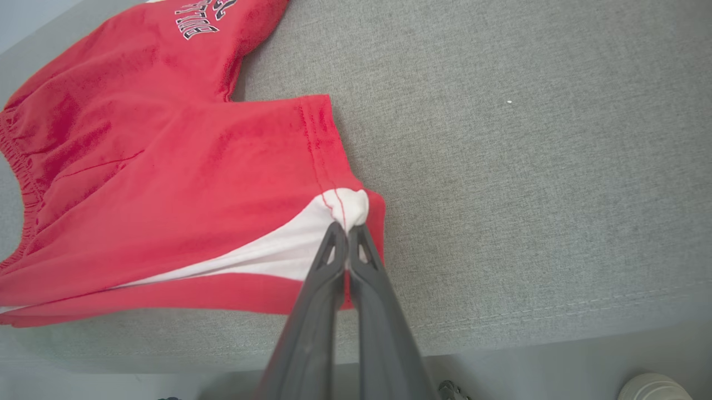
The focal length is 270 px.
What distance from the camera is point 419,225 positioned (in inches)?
6.69

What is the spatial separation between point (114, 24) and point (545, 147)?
0.374 m

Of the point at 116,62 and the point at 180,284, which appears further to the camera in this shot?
the point at 116,62

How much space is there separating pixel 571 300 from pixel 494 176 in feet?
0.273

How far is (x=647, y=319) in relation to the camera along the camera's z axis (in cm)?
14.5

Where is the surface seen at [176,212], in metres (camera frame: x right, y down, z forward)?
(-0.121, -0.005, 0.180)

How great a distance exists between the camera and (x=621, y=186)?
15.0 cm

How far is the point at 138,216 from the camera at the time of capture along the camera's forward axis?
18.6 centimetres

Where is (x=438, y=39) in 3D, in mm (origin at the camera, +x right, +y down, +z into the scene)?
(56, -122, 180)

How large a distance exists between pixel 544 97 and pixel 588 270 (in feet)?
0.347

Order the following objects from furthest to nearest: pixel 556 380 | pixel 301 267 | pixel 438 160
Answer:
pixel 556 380, pixel 438 160, pixel 301 267

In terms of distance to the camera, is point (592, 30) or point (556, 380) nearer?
point (592, 30)

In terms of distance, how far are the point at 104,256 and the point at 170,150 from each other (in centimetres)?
8.5

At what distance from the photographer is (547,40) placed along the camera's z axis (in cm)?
16.6

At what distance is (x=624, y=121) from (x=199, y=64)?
0.968 feet

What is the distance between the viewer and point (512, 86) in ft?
0.547

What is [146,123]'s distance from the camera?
213mm

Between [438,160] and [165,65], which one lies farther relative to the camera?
[165,65]

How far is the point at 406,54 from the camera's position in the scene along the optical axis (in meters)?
0.183

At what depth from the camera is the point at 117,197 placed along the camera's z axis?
199 mm

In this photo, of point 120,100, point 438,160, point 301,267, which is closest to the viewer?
point 301,267

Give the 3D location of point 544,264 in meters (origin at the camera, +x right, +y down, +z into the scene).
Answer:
(0.109, 0.026, 0.154)

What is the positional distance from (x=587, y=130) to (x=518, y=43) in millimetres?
70
